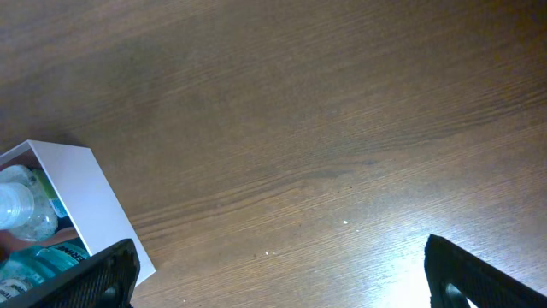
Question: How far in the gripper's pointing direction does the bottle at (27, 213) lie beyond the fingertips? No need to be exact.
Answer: 14 centimetres

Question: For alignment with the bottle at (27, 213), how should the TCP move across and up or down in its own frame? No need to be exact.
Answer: 23 centimetres to the left and 9 centimetres down

